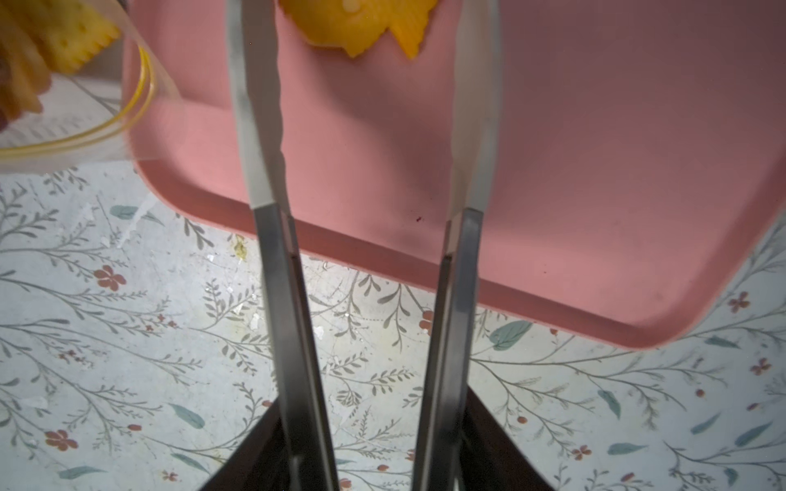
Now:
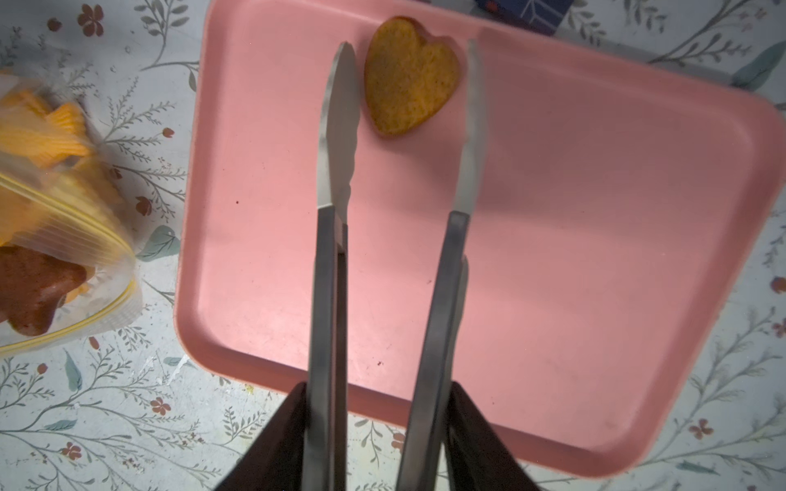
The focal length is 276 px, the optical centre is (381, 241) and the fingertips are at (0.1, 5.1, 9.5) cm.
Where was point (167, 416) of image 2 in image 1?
[121, 292]
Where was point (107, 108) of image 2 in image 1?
out of view
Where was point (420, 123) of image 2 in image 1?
out of view
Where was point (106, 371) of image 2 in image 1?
[17, 225]
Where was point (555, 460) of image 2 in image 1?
[601, 332]
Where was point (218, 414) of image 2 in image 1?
[196, 289]
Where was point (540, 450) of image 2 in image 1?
[586, 323]
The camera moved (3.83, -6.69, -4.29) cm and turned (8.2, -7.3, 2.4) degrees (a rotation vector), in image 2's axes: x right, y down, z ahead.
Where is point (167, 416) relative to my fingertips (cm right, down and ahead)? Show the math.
In image 1: (121, 292)
Lens distortion: small, but non-square pixels can throw off triangulation
Estimated depth ≈ 20.2 cm
Right of the camera ≈ -15.7 cm
Down from the camera ≈ 12.0 cm
From the fingertips = (right, down, depth) − fingertips = (-15.7, 12.0, 20.2) − (0.1, 5.1, 9.5) = (-15.8, 6.9, 10.7) cm
Between the fingers? no
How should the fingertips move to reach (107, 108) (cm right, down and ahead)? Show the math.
In image 1: out of view, so can't triangulate
Estimated depth ≈ 16.6 cm
Right of the camera ≈ -16.6 cm
Down from the camera ≈ -7.5 cm
From the fingertips = (right, down, depth) − fingertips = (-16.6, -7.5, 16.6) − (0.1, 5.1, 9.5) = (-16.7, -12.6, 7.1) cm
Between the fingers? no
